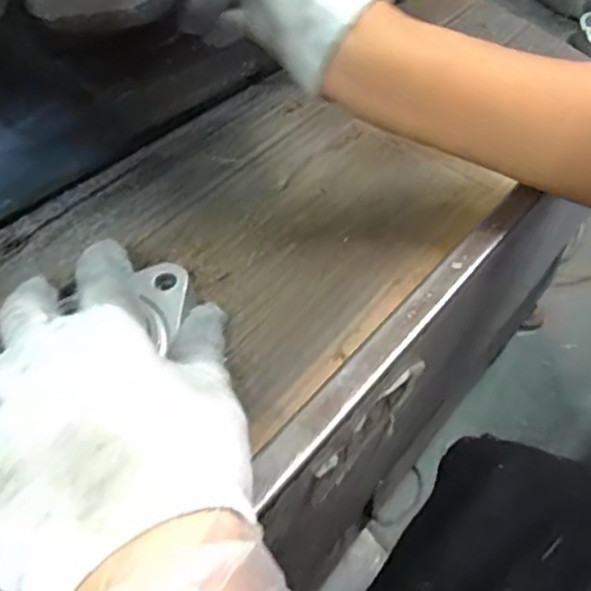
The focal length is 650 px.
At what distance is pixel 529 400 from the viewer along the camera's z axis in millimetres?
1253

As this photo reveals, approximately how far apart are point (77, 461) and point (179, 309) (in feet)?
0.318

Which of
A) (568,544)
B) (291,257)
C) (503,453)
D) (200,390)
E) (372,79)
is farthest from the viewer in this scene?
(503,453)

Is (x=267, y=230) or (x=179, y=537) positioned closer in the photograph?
(x=179, y=537)

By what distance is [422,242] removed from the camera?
0.359 m

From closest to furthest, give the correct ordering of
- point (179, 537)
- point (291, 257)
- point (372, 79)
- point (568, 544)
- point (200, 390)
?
point (179, 537)
point (200, 390)
point (372, 79)
point (291, 257)
point (568, 544)

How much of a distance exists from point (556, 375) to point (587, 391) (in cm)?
6.6

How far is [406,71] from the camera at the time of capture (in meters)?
0.291

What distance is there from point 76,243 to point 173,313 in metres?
0.078

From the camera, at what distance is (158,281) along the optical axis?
0.326m

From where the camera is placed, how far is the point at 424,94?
29.8 cm

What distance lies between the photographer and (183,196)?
37.3cm

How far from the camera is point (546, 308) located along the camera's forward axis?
1.385 meters

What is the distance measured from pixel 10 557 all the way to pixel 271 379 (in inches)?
4.63

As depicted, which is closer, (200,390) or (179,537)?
(179,537)

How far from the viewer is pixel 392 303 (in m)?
0.332

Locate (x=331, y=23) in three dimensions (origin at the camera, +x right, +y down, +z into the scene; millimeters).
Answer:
(16, -124, 286)

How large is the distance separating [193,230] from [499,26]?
315 mm

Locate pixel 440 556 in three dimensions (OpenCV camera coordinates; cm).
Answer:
(12.8, 22.1, 58.6)

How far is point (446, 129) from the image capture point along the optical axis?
31.2 centimetres

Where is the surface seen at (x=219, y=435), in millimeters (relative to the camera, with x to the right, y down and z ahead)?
(-25, 48, 248)

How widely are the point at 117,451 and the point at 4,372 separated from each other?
6.1 centimetres

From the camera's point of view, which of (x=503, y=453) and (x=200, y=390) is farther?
(x=503, y=453)
